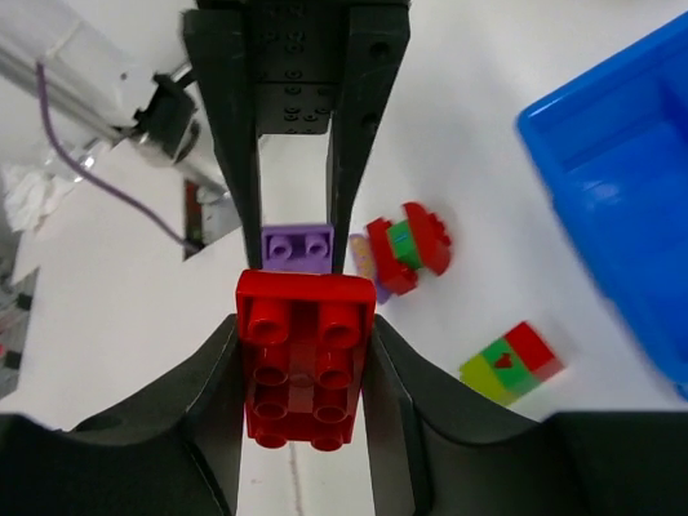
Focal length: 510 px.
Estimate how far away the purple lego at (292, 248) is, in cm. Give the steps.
Actual size ≈ 2.9 cm
Endpoints: (262, 248), (331, 248)
Apparent size = 331 − 262 = 69 px
Depth = focal length × actual size ÷ apparent size = 510 × 2.9 ÷ 69 = 21.4 cm
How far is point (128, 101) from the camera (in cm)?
51.3
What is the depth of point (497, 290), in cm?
39.3
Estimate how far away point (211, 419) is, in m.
0.087
